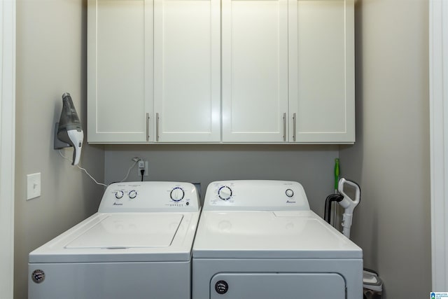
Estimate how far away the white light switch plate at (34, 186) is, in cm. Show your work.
Edge pixels: (33, 173), (33, 198)
Physical size ≈ 11.9 cm
Apparent size = 198 - 173 = 25 px
Focal length ≈ 230 px
Distance = focal length × physical size / apparent size = 230 × 11.9 / 25 = 109.5 cm
